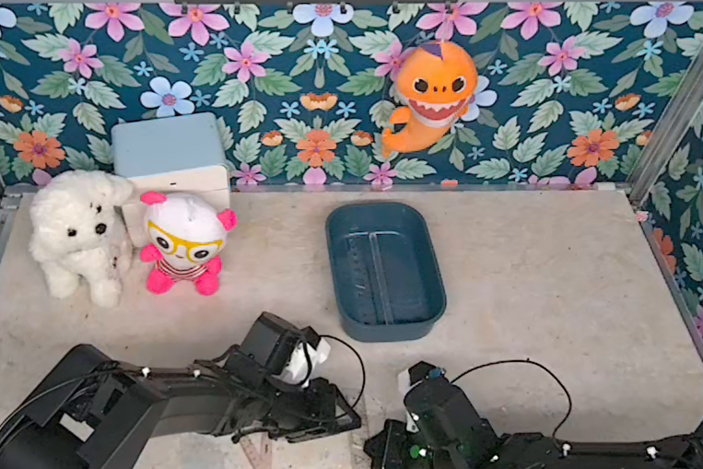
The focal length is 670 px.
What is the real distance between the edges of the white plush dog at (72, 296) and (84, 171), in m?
0.218
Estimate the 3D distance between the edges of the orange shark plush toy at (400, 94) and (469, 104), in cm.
10.5
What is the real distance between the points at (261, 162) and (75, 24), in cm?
39.0
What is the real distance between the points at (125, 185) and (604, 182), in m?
0.871
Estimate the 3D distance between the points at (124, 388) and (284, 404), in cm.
30.8
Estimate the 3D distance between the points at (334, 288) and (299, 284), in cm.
9.3
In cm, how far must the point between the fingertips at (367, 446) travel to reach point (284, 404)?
16.4
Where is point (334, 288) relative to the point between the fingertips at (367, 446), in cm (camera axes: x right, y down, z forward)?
-3.5, -20.8, 10.3
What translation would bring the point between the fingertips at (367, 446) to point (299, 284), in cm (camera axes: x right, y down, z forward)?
-8.6, -21.1, 18.2
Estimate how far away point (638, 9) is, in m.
0.996
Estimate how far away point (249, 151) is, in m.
1.209
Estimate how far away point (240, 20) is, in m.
1.015
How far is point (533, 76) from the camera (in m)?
1.093
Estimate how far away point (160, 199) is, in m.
0.974
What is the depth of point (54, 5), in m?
0.992
